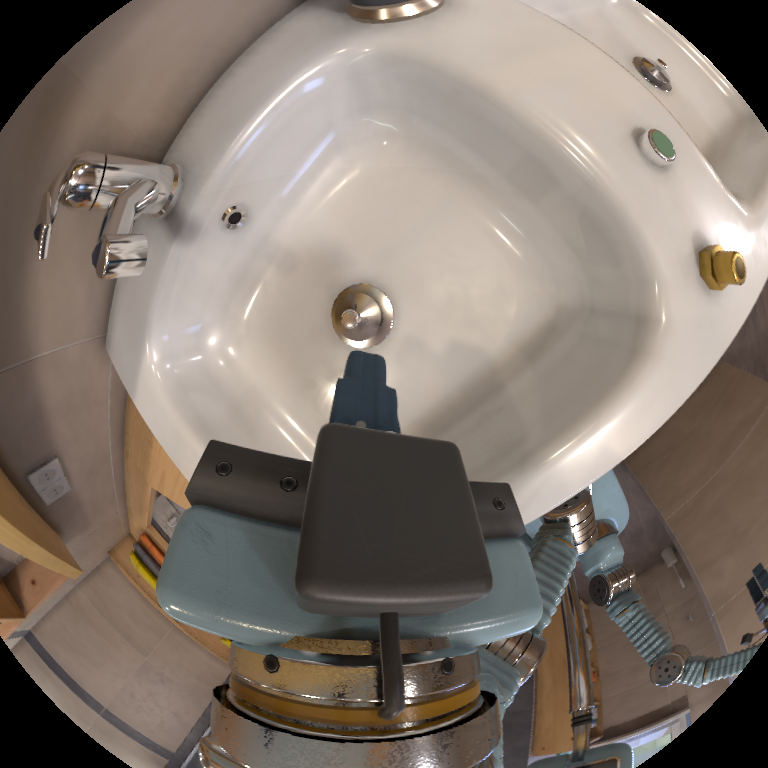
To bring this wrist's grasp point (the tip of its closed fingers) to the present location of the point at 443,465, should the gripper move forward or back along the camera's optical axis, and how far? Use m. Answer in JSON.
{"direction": "back", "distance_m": 0.105}

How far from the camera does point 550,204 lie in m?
0.138

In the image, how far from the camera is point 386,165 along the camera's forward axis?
192mm

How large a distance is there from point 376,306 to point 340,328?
4.0 cm

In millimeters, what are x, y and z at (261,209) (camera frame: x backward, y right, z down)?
(-204, -114, -162)

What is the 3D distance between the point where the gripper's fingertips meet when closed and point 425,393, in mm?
111

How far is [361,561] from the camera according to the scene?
0.034m

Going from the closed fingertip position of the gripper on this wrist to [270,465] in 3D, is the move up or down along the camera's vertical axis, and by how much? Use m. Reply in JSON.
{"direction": "down", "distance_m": 0.028}

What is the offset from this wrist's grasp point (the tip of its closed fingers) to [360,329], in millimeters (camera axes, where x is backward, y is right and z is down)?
(-84, -9, -42)

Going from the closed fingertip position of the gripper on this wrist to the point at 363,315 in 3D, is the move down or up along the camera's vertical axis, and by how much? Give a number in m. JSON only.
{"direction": "up", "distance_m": 0.053}

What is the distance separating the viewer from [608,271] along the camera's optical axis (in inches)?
5.24

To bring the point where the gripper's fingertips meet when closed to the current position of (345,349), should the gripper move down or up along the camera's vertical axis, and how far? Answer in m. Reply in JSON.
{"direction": "up", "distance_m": 0.027}

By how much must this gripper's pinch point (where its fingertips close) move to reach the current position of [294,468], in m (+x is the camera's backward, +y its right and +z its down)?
(0.090, -0.011, 0.029)

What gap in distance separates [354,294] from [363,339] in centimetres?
4.1

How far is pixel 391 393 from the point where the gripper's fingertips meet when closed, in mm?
39

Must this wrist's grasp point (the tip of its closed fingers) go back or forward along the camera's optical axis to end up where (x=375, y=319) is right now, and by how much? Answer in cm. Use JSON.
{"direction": "forward", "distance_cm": 7.9}

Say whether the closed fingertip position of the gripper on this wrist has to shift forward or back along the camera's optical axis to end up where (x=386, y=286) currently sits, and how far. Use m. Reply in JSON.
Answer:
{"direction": "forward", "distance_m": 0.080}

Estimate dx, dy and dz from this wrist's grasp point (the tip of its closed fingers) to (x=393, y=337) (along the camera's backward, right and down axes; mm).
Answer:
(-93, 21, -36)

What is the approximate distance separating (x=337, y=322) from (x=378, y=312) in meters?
0.040

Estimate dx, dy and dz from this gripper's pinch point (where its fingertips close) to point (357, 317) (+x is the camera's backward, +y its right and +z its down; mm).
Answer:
(-64, -10, -48)
